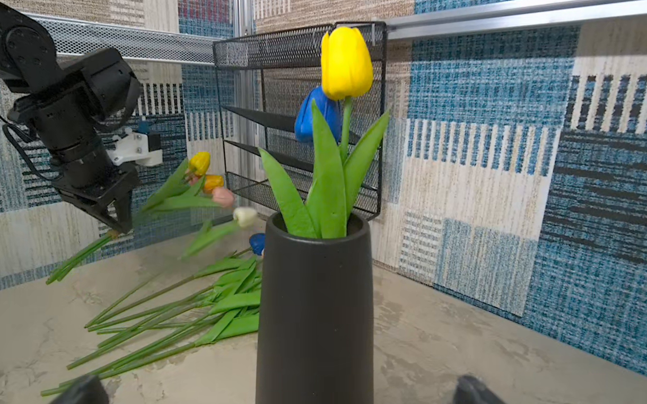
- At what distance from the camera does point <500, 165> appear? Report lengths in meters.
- Somewhere near 0.56 meters.
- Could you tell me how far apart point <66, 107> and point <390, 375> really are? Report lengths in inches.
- About 18 inches apart.
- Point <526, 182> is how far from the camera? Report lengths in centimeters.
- It's 54 centimeters away.
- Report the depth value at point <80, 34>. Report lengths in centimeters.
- It's roughly 56 centimeters from the lens.
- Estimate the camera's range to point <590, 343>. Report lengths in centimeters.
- Depth: 52 centimeters.
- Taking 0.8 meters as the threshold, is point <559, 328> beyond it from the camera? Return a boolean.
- false
